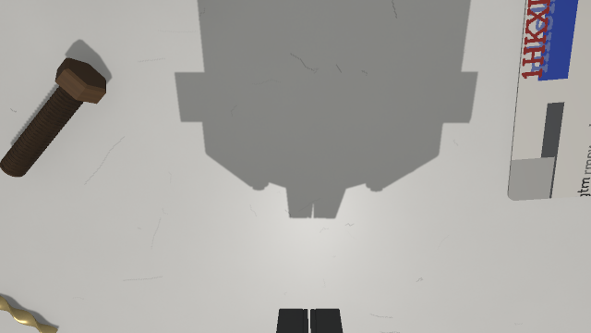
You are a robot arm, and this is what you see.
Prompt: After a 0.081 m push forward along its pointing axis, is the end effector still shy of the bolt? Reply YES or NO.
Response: NO

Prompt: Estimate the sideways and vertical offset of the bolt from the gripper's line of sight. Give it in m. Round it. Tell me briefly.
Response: You'd go 0.09 m left and 0.05 m up.

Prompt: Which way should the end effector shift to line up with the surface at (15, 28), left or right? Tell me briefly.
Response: Left!

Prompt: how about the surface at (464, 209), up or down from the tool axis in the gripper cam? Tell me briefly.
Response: Should be up.

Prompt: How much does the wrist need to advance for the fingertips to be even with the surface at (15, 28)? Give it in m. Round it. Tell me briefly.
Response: Roughly 0.07 m.

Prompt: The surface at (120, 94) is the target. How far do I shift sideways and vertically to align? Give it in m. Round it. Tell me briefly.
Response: The move is 0.07 m left and 0.06 m up.

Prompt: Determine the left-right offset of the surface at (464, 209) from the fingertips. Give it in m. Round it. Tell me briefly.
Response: Close to 0.06 m right.

